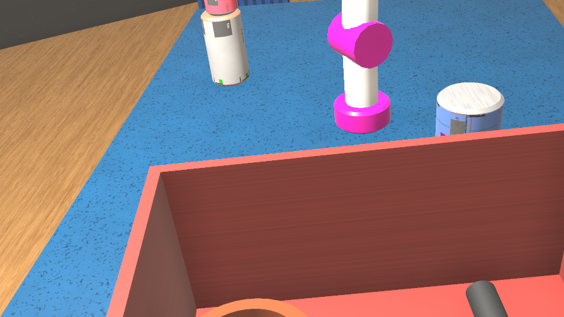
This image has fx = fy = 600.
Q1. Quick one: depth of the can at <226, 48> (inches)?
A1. 38.6 inches

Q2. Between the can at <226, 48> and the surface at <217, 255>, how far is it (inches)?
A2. 19.9 inches

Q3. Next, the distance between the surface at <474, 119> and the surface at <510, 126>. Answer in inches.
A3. 7.7 inches

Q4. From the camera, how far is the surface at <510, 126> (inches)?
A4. 32.3 inches

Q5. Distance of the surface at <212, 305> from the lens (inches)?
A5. 23.4 inches

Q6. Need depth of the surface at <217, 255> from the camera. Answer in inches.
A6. 21.9 inches

